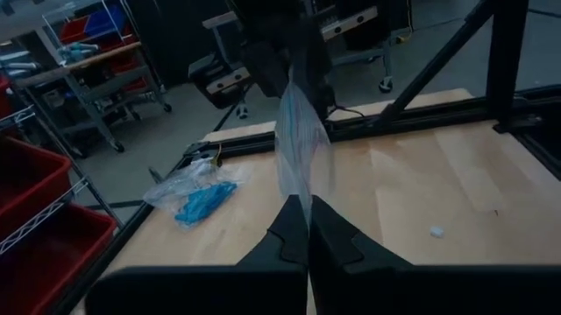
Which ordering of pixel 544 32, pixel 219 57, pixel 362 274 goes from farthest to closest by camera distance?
pixel 544 32
pixel 219 57
pixel 362 274

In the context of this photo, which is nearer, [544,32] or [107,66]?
[544,32]

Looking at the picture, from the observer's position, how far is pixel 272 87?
25.7 cm

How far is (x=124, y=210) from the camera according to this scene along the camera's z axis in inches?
81.23

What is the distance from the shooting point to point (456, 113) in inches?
23.40

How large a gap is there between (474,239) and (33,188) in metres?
1.296

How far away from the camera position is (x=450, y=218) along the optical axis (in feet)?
1.292

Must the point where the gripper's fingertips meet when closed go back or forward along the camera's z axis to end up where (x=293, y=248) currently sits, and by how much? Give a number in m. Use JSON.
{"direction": "back", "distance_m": 0.043}

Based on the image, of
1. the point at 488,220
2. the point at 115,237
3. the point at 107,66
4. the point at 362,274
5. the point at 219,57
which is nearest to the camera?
the point at 362,274

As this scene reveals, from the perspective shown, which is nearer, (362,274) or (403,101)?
(362,274)

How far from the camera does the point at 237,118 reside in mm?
3006

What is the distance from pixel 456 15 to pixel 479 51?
1529 millimetres

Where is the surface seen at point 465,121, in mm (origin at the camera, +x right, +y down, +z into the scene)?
(377, -81, 579)

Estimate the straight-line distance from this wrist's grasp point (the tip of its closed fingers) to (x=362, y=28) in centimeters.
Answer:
21.0

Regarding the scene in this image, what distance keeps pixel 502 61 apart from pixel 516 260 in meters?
0.368

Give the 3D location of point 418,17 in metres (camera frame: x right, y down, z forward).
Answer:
(2.107, -2.222, 4.353)

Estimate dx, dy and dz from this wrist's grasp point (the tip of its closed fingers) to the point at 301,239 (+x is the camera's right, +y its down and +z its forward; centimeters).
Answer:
(-0.5, 0.1, -3.8)

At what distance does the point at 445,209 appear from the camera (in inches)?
16.10

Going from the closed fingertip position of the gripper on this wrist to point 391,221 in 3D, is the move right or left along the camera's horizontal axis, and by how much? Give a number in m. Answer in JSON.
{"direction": "right", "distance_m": 0.150}

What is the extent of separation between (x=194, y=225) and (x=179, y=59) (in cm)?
466.4

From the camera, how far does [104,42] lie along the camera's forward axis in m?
4.095

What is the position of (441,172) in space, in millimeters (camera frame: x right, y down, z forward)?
(268, 21, 476)

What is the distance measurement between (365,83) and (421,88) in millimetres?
2390

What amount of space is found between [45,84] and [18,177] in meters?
2.677

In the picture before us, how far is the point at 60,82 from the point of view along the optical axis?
3.176m

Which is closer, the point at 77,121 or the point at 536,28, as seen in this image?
the point at 536,28

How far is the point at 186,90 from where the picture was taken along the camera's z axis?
4833 mm
